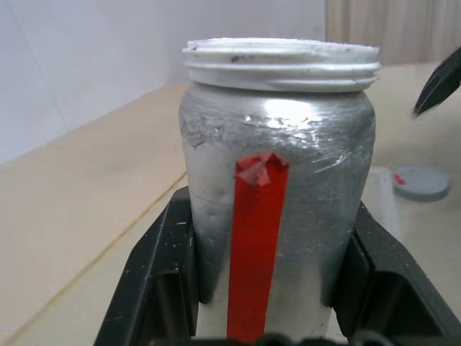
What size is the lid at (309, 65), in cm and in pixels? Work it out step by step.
Real size ≈ 4.1 cm
Opposite edges: (185, 61), (380, 68)
Apparent size = sqrt((380 - 185)^2 + (68 - 61)^2) = 195 px
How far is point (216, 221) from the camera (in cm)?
6.2
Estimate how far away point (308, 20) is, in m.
0.765
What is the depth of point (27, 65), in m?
0.529
